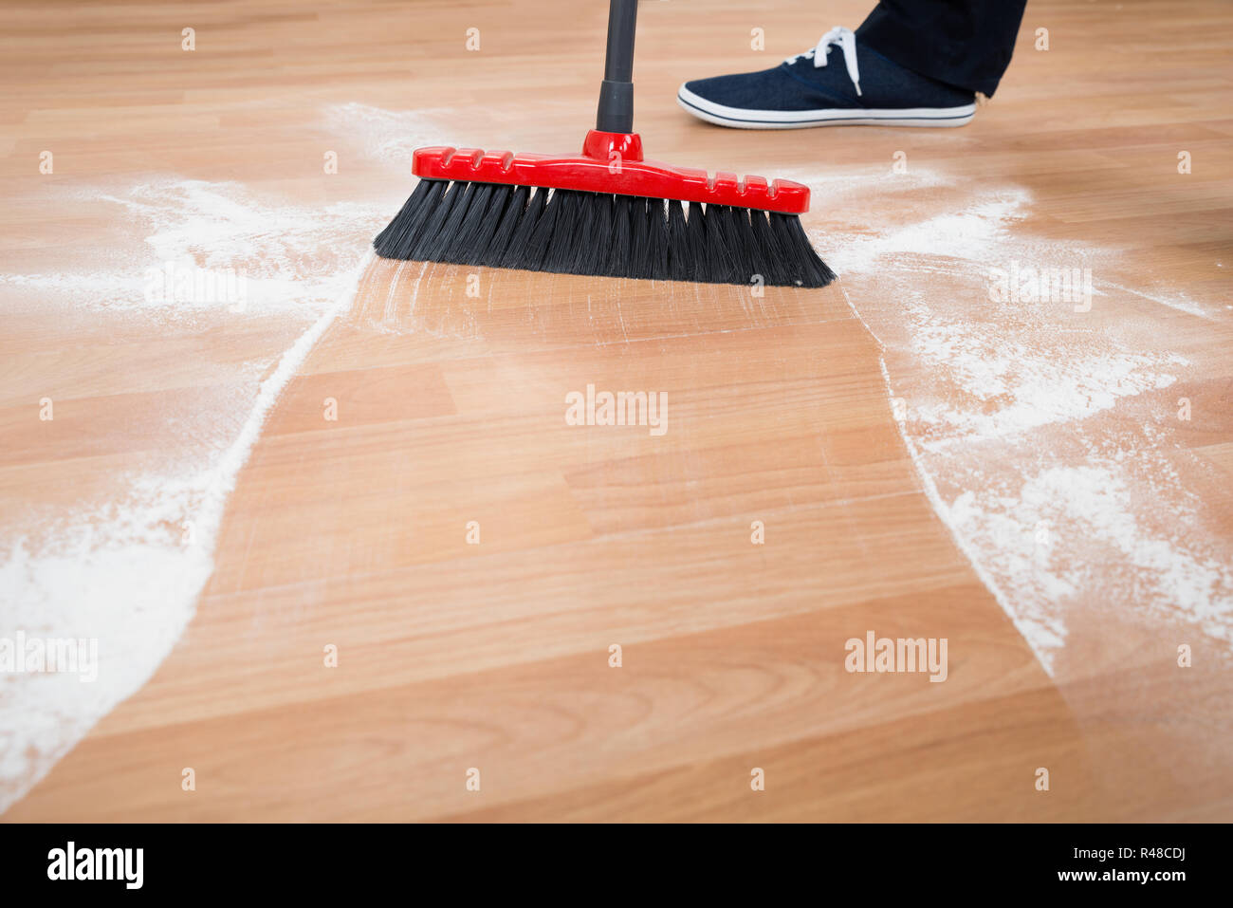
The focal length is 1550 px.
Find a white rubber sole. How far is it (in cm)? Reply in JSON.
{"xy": [822, 115], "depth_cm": 148.8}
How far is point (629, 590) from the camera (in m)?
0.900
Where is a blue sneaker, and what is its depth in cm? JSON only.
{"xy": [827, 91], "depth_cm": 148.5}
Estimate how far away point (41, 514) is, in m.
0.922
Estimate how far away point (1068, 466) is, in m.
0.987
